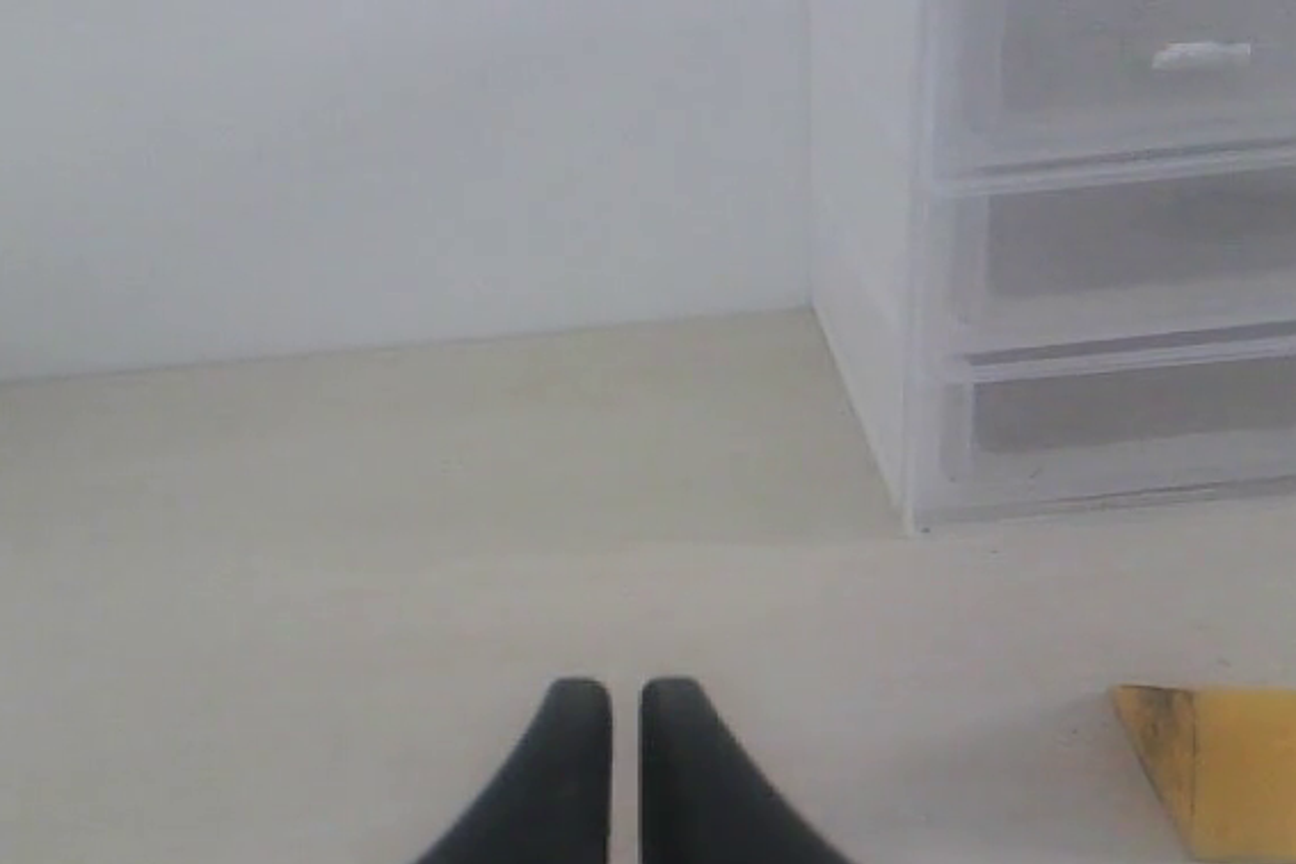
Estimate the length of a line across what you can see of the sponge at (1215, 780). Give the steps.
Physical span ~ 5.1 cm
Edges: (1213, 862), (1218, 688)
Span in the image = sqrt((1218 - 1213)**2 + (862 - 688)**2) = 174 px
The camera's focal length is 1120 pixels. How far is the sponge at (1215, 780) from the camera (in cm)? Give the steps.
Depth = focal length * physical span / span in the image = 1120 * 5.1 / 174 = 32.8 cm
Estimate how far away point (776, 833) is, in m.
0.081
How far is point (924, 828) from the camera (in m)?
0.343
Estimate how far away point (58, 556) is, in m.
0.528
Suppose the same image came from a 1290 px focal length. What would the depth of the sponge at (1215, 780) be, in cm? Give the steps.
Depth = focal length * physical span / span in the image = 1290 * 5.1 / 174 = 37.8 cm
